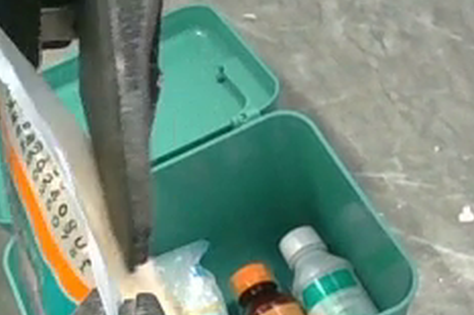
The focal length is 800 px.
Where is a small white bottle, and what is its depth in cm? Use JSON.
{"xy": [332, 293], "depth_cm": 53.2}
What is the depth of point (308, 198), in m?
0.571
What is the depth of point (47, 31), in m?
0.220
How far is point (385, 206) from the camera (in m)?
0.611
